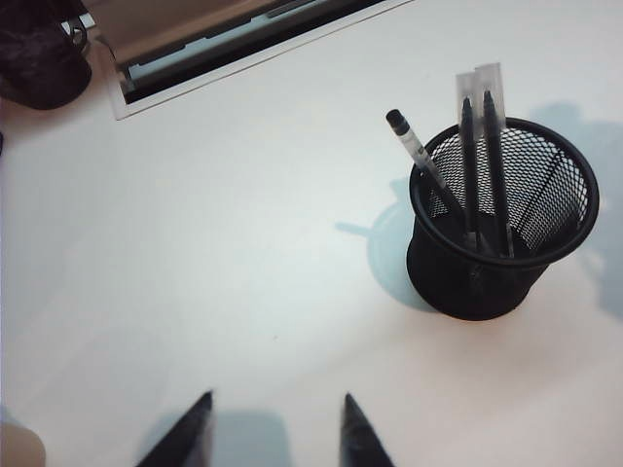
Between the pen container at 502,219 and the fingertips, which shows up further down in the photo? the fingertips
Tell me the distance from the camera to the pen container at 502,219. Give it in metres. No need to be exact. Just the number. 0.25
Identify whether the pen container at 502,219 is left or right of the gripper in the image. right
